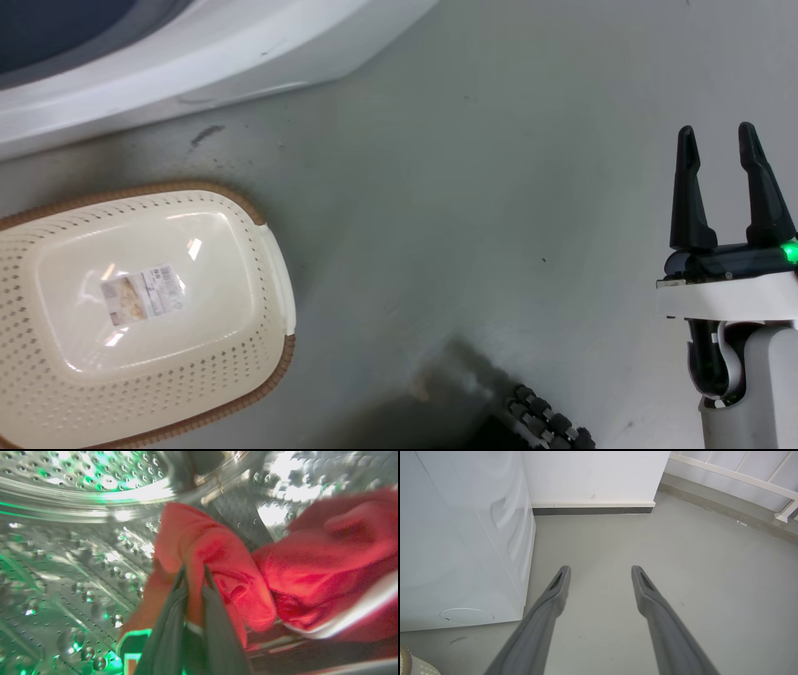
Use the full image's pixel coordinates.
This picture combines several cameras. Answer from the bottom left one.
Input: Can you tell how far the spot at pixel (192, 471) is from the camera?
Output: Around 26.5cm.
